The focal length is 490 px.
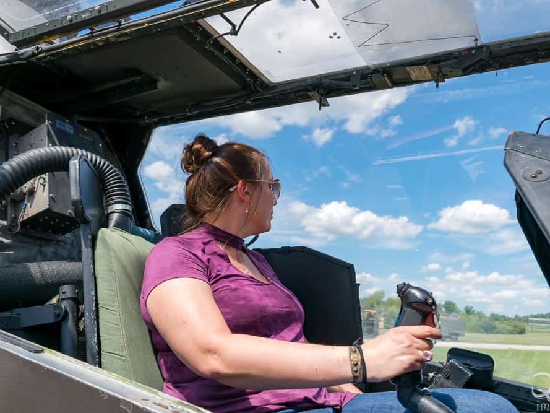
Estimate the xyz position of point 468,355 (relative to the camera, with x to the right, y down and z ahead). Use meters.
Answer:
(0.80, 0.61, 2.00)

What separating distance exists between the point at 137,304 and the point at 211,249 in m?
0.27

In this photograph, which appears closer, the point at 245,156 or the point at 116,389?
the point at 116,389

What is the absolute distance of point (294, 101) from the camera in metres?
2.40

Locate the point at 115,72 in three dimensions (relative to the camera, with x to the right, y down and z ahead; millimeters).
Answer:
(-799, -669, 2443)

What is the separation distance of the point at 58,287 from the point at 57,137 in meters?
0.92

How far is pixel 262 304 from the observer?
1299mm

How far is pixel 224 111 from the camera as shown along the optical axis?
2.63 metres

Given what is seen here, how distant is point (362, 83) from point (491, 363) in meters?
1.30

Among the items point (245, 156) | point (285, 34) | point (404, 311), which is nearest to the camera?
point (404, 311)

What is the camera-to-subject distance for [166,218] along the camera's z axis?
2.09 metres

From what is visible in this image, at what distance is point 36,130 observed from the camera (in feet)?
7.75

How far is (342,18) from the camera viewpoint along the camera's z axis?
6.01 feet

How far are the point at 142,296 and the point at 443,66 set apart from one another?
4.95 feet

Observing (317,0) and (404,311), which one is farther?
(317,0)

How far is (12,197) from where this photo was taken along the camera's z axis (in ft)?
7.27

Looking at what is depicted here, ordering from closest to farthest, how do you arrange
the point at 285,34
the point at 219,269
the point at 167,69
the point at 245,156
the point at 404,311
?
the point at 404,311 → the point at 219,269 → the point at 245,156 → the point at 285,34 → the point at 167,69

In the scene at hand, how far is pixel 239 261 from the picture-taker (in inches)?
59.6

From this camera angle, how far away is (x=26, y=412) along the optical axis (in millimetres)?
947

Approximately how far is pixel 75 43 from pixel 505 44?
5.56 ft

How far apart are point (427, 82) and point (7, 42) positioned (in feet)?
6.14

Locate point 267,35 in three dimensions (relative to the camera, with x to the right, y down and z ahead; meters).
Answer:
(-0.03, -0.71, 2.03)

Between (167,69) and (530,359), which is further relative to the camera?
(167,69)
